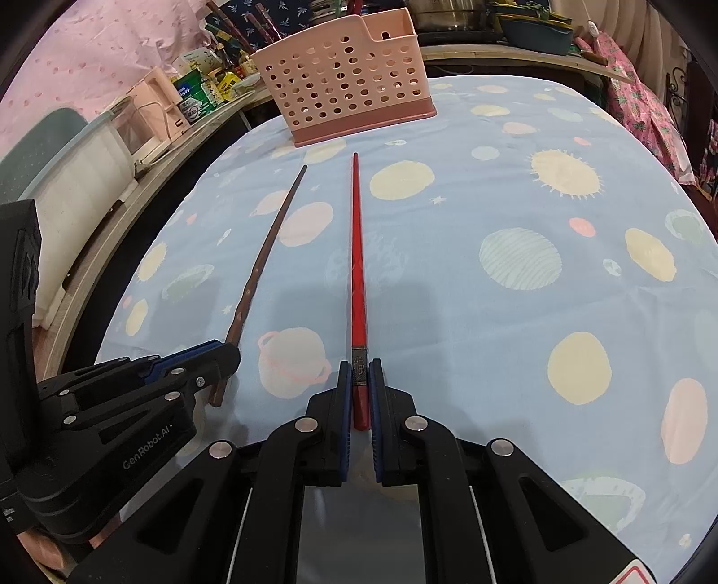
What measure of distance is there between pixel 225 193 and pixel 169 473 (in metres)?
0.313

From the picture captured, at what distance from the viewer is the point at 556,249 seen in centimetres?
13.1

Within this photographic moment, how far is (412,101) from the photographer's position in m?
0.254

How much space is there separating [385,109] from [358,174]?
0.123 m

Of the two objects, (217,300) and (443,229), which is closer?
(443,229)

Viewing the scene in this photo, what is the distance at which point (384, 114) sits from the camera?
27.0 cm

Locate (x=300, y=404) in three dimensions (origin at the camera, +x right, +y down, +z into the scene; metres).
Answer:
(-0.030, 0.052, 0.131)

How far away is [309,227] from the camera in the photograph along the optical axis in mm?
204

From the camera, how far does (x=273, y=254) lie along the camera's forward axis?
0.658 ft

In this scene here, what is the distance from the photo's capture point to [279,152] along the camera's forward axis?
0.324 metres

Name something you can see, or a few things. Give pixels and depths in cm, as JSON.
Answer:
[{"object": "brown chopstick", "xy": [265, 256], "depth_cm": 20.2}, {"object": "pink basket", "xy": [345, 78], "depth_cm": 23.3}, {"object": "red chopstick", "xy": [357, 269], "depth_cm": 16.2}]

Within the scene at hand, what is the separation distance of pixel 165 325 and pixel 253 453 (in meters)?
0.198

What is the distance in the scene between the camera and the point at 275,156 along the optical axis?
322 mm

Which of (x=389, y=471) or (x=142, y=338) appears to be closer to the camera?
(x=389, y=471)

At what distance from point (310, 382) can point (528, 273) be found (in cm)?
12.9

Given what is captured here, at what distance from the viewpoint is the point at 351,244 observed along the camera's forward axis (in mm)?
180

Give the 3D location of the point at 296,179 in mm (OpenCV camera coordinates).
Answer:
(-63, -120, 251)

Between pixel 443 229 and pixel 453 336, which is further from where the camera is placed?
pixel 443 229
